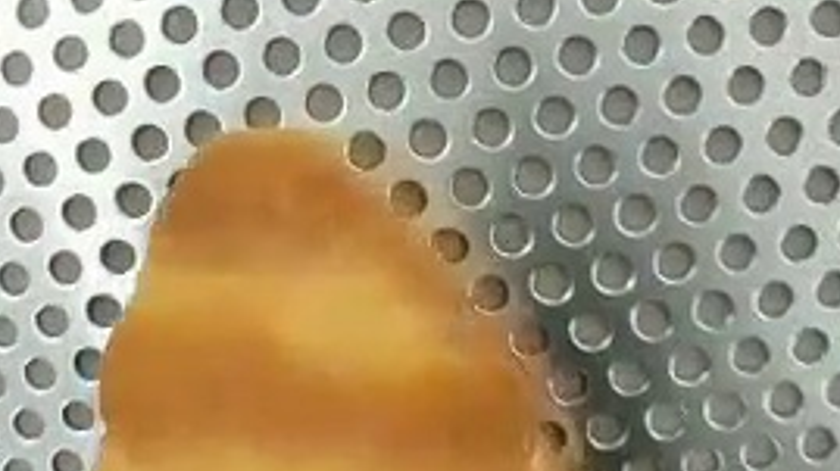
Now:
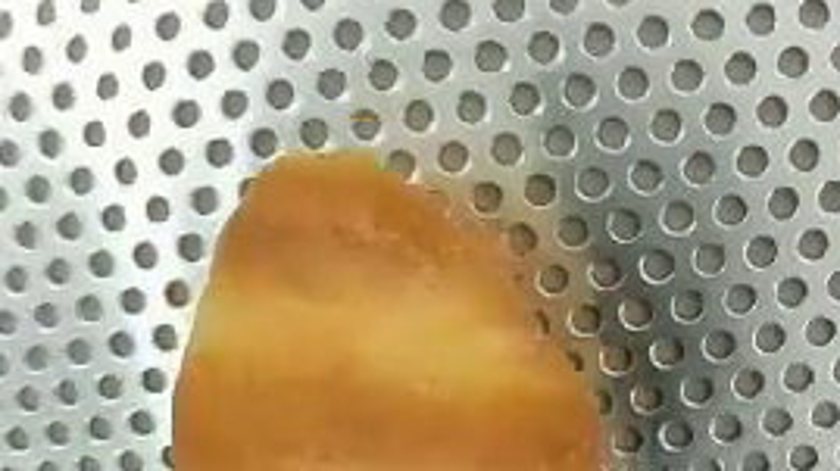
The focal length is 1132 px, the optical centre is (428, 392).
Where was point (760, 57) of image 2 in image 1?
out of view
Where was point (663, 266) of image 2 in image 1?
[643, 215]
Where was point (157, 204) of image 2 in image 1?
[37, 157]
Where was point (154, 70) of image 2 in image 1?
[39, 6]
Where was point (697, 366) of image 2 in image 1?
[689, 336]
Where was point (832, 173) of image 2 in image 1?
out of view
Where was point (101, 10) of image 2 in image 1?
out of view
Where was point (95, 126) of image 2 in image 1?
out of view
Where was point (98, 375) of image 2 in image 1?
out of view
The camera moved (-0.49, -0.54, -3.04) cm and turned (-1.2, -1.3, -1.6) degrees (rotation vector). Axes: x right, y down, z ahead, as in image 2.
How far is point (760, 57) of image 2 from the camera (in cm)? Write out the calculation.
Same point in image 1: out of view, so can't triangulate
Depth ≈ 15.8 cm
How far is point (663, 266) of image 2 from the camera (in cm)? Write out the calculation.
Same point in image 1: (643, 215)
Lens distortion: small
With the camera's turn undone = (643, 215) rotated by (1.2, 1.3, 1.6) degrees = (676, 196)
Parallax in y = 196 − 266 = -70 px
Pixels from centre = 196 − 392 = -196 px
Depth = (focal length × move down − pixels from centre × move ahead) / parallax = (1132 × (-0.54) − (-196) × (-3.04)) / (-70) = (-611.28 − 595.84) / (-70) = -1207.12 / (-70) = 17.2 cm
